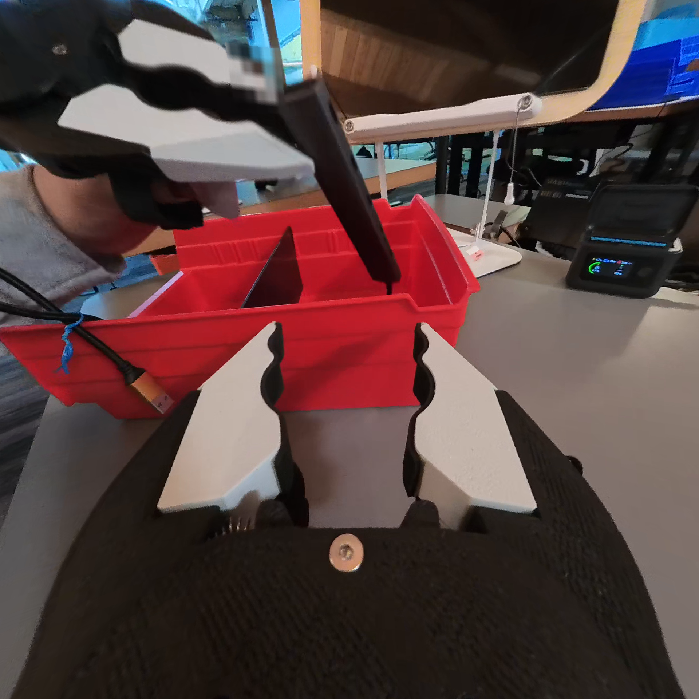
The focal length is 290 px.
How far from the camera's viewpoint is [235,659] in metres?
0.040

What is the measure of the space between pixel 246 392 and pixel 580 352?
0.899 ft

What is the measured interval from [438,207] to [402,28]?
33.6 centimetres

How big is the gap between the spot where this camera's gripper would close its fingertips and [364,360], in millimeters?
41

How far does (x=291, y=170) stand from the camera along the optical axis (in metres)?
0.126

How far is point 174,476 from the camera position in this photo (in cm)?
6.7

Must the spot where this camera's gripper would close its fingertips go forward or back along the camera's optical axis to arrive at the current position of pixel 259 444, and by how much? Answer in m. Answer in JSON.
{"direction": "back", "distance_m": 0.079}

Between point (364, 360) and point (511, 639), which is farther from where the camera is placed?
point (364, 360)

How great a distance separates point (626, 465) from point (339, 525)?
17.1 centimetres

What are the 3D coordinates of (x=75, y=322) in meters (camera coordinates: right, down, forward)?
(-0.159, -0.016, 0.170)

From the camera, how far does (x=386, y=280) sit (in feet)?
0.607

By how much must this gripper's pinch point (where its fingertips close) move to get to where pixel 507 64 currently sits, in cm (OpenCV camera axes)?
(15.7, -27.1, 13.9)

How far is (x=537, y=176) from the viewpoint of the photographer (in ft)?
6.573

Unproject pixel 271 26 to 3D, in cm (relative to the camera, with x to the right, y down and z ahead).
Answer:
(-112.8, -468.3, 425.5)

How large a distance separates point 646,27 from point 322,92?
2117 mm

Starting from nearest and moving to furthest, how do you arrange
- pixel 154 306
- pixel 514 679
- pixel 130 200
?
1. pixel 514 679
2. pixel 130 200
3. pixel 154 306

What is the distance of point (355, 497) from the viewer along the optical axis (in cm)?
17.6

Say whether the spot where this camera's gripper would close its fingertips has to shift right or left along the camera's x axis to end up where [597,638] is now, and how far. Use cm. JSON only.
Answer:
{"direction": "right", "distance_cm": 3.6}

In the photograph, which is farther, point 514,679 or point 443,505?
point 443,505

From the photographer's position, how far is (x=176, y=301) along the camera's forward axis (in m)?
0.320

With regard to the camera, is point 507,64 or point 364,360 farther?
point 507,64

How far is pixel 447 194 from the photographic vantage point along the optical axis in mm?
694

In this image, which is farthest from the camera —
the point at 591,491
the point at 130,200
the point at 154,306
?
the point at 154,306

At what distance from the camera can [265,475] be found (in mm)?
69

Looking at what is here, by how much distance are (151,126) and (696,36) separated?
194.6 centimetres

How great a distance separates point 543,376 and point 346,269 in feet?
0.748

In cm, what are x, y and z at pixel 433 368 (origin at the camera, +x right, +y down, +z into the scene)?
(2.9, 0.6, 10.1)
